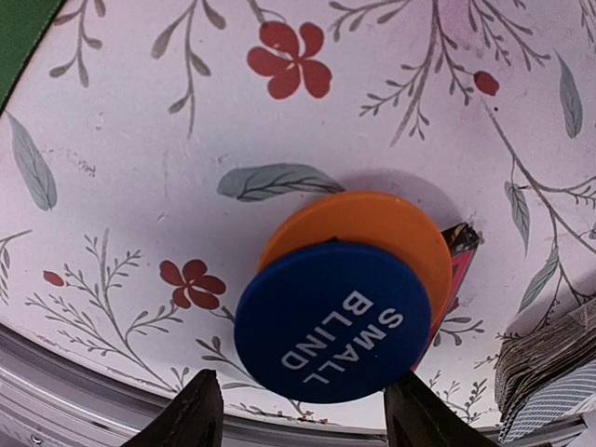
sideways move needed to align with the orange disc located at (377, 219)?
right by 1.5 cm
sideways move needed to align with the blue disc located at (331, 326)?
right by 0.6 cm
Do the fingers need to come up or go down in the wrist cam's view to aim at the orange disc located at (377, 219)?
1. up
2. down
1
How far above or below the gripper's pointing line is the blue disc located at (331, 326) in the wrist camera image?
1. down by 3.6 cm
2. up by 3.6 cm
2
